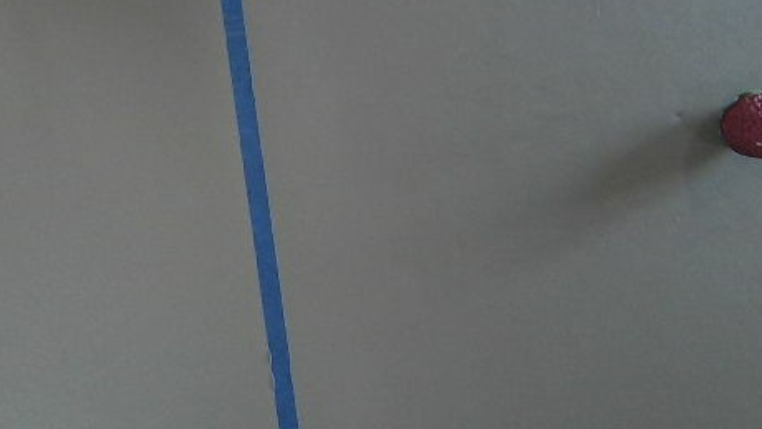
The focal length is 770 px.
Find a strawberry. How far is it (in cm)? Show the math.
Pixel: (761, 120)
Opposite edges: (759, 93), (759, 158)
Apparent span = 158 - 93 = 65 px
Physical span ~ 2.9 cm
Distance from the camera = focal length * physical span / apparent span = 770 * 2.9 / 65 = 34.4 cm
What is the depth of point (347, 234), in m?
0.37
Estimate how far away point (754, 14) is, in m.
0.37
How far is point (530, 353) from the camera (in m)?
0.38
